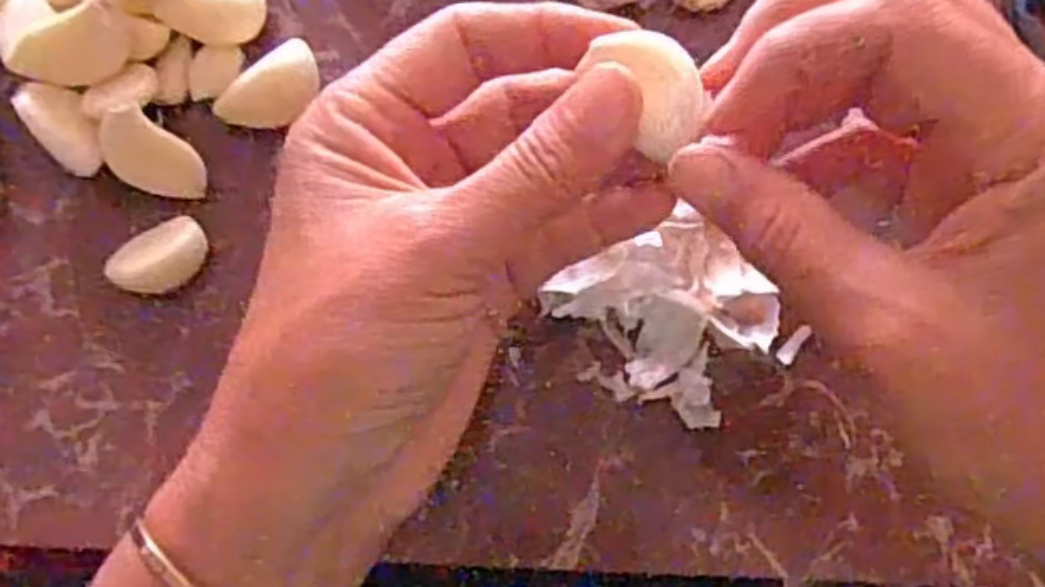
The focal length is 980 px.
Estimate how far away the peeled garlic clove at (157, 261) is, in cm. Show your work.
Endpoints: (112, 284), (206, 235)
True size ≈ 3.2 cm
Size in pixels = √((206 − 112)² + (284 − 235)²) = 106 px
Depth = focal length × true size / size in pixels = 980 × 3.2 / 106 = 29.6 cm
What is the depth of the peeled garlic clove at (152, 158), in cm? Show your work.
Endpoints: (99, 118), (205, 196)
True size ≈ 3.9 cm
Size in pixels = √((205 − 99)² + (196 − 118)²) = 132 px
Depth = focal length × true size / size in pixels = 980 × 3.9 / 132 = 29.0 cm
